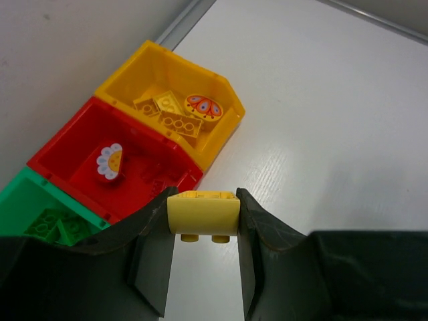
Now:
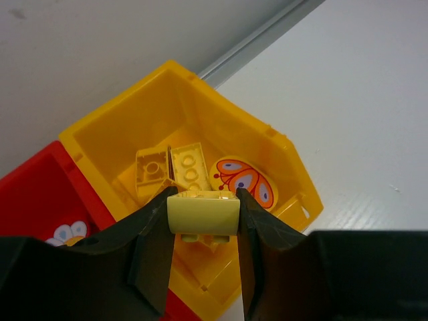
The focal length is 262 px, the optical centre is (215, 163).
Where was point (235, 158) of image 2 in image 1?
[196, 94]
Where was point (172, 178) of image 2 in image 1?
[160, 113]
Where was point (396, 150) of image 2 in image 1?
[276, 81]
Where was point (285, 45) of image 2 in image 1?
[206, 22]
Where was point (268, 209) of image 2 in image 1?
[219, 116]
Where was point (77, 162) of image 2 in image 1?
[114, 105]
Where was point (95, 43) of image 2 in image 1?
[88, 31]
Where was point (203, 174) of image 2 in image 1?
[177, 108]
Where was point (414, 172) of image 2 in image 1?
[284, 91]
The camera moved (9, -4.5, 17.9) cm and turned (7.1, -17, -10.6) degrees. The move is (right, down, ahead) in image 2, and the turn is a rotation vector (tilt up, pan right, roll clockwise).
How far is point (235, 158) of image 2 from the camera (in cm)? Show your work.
Match in image 1: (196, 94)
Lens distortion: small
With the camera's turn undone = (196, 94) rotated by (-7.1, 17, 10.6) degrees = (284, 131)
Parallax in x = 284 - 235 = 49 px
Pixels from centre = 284 - 215 = 69 px
Depth = (focal length · move right - pixels from centre · move ahead) / parallax = (262 · 9 - 69 · 17.9) / 49 = (2358 - 1235.1) / 49 = 1122.9 / 49 = 22.9 cm
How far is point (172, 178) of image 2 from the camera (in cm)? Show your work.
Match in image 1: (160, 113)
Lens distortion: small
With the camera's turn undone = (160, 113) rotated by (-7.1, 17, 10.6) degrees = (245, 145)
Parallax in x = 245 - 172 = 73 px
Pixels from centre = 245 - 215 = 30 px
Depth = (focal length · move right - pixels from centre · move ahead) / parallax = (262 · 9 - 30 · 17.9) / 73 = (2358 - 537) / 73 = 1821 / 73 = 24.9 cm
